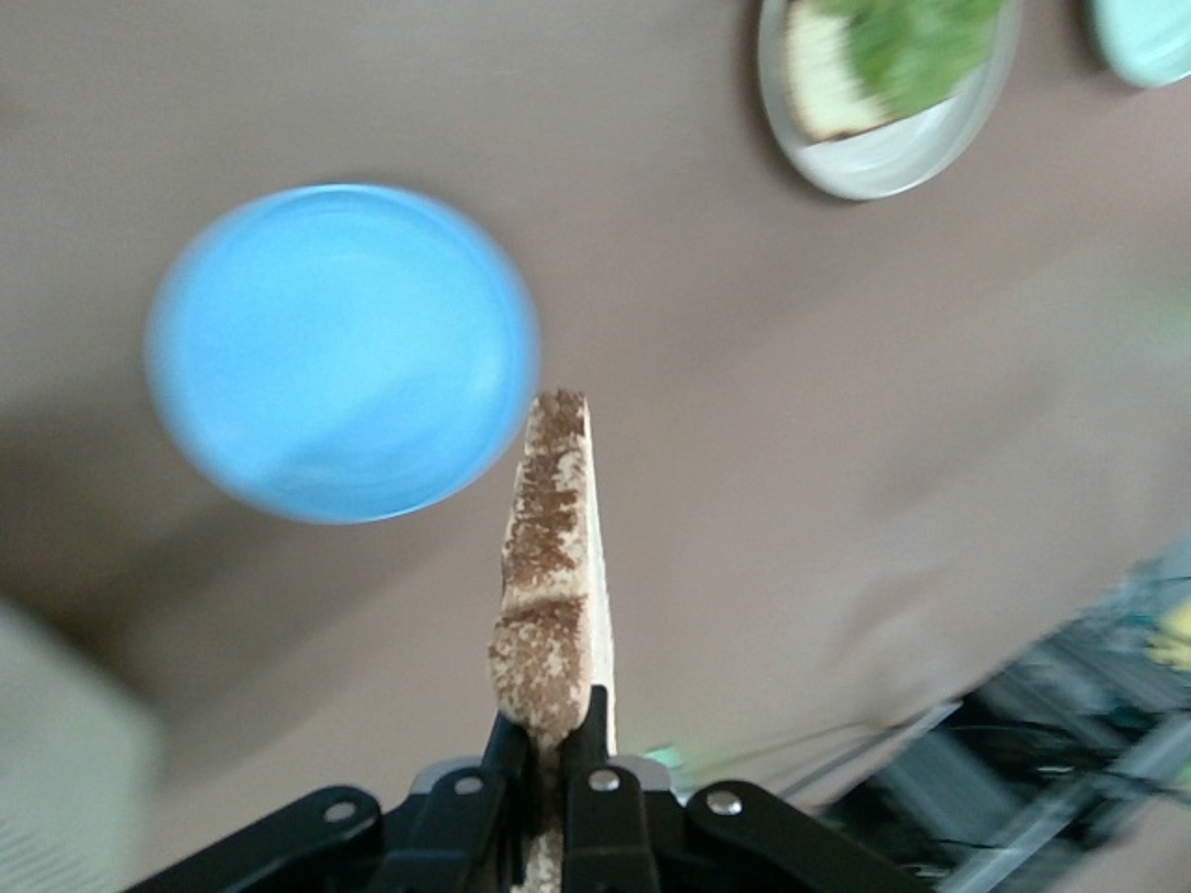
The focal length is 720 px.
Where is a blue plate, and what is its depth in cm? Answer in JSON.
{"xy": [341, 343], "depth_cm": 41.9}
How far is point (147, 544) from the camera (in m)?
0.426
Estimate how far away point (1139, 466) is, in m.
0.815
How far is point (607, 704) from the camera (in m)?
0.154
